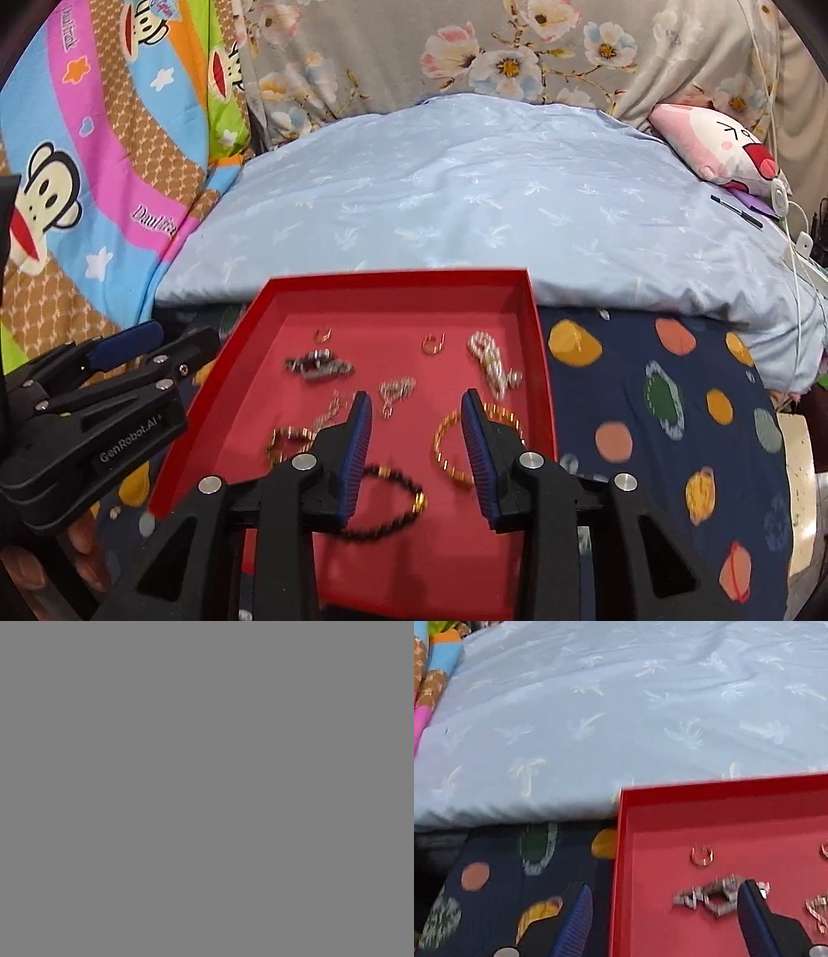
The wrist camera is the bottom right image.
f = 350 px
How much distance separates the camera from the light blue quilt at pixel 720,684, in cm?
approx. 39.2 cm
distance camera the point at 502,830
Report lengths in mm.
approx. 319 mm
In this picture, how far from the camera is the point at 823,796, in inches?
approx. 9.8 in
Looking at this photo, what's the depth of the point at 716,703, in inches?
approx. 14.1 in
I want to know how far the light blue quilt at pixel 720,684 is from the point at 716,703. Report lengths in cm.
approx. 5.1 cm
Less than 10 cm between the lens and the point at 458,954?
no
